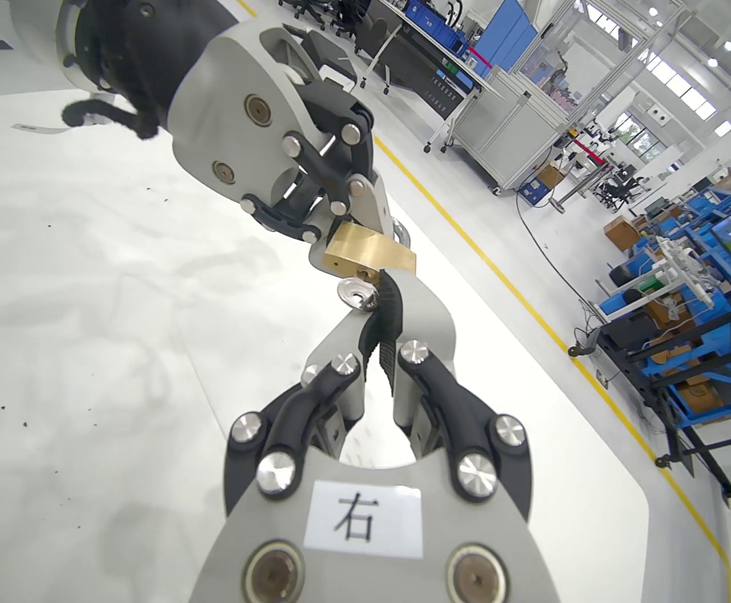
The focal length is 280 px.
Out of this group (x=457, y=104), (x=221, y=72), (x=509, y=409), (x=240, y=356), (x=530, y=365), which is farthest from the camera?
(x=457, y=104)

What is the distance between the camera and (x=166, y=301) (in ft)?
0.788

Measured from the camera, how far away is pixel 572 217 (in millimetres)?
4087

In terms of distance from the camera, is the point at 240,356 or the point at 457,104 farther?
the point at 457,104

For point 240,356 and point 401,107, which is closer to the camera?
point 240,356

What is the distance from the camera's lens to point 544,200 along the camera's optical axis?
12.456 ft

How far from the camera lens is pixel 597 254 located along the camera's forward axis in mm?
3673

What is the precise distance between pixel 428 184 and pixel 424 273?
2.120 m

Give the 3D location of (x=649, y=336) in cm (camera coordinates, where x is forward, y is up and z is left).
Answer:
(181.3, -34.3, -196.0)

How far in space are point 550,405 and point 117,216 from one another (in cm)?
60.7

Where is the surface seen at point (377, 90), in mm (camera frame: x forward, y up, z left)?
(3056, 2277, -69)

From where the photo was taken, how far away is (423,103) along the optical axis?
11.661 ft

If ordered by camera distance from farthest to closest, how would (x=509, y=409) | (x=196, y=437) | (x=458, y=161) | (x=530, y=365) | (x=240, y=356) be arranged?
1. (x=458, y=161)
2. (x=530, y=365)
3. (x=509, y=409)
4. (x=240, y=356)
5. (x=196, y=437)

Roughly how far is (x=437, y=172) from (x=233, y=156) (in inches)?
107.11

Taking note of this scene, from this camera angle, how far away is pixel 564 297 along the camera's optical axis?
240.3cm

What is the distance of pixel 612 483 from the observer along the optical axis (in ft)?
1.221

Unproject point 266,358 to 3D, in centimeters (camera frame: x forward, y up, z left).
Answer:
(25.5, -6.7, 9.9)

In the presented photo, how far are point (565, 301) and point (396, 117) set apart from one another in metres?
2.448

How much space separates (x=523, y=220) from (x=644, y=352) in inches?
65.27

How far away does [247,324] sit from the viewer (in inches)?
10.37

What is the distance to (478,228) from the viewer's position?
2.334 metres

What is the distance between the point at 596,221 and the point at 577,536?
6.052 metres

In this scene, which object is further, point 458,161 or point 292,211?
point 458,161
